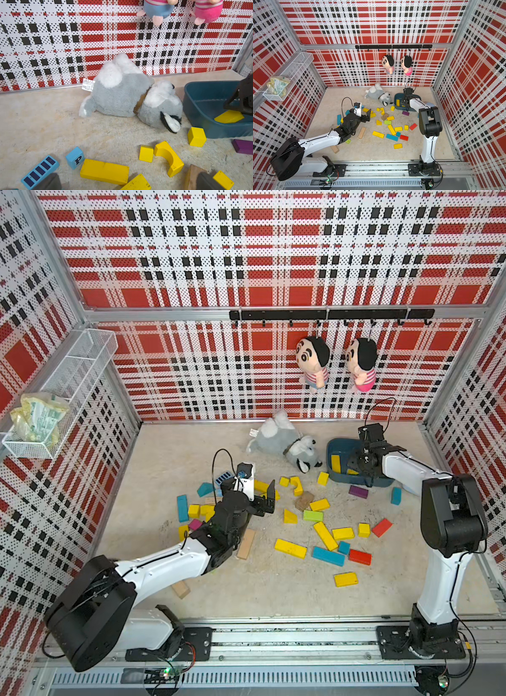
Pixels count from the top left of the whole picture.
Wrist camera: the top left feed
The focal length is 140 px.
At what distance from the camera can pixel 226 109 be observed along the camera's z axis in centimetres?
43.6

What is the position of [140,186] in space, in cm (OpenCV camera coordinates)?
(2.6, 15.5, 25.1)

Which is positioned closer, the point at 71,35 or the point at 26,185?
the point at 26,185

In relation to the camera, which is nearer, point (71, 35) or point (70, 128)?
point (70, 128)

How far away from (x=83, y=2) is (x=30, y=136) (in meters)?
0.365

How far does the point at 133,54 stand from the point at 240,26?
0.469 m

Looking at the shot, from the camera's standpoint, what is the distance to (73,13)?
0.425 meters

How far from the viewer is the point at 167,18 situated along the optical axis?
1.692 feet

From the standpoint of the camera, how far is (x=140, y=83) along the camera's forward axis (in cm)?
35.0

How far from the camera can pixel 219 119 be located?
35.9cm

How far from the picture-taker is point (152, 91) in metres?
0.332

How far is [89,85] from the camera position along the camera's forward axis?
347 millimetres

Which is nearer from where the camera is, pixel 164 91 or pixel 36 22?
pixel 164 91

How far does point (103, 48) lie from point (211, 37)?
457mm

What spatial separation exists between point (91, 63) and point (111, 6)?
18.9cm

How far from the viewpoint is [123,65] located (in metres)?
0.370

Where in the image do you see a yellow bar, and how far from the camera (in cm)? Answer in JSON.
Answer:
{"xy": [104, 171], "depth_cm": 26.7}

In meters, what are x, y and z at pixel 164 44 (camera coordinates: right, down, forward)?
(0.152, -0.189, 0.576)
